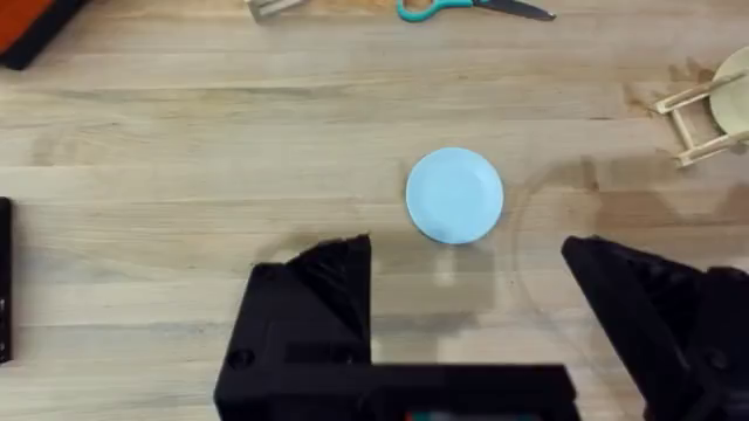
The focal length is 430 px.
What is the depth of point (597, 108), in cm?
52.5
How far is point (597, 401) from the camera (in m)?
0.487
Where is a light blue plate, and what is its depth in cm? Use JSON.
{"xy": [453, 187], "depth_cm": 50.5}
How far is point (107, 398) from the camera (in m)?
0.474
